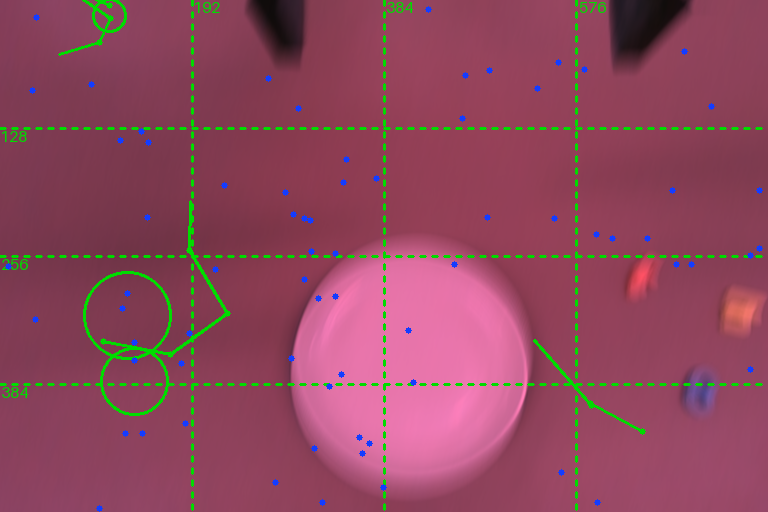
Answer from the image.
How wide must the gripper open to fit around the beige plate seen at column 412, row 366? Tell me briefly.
The true width of the beige plate seen at column 412, row 366 is 197 millimeters.
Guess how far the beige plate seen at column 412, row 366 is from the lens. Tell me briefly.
The depth of the beige plate seen at column 412, row 366 is 456 millimeters.
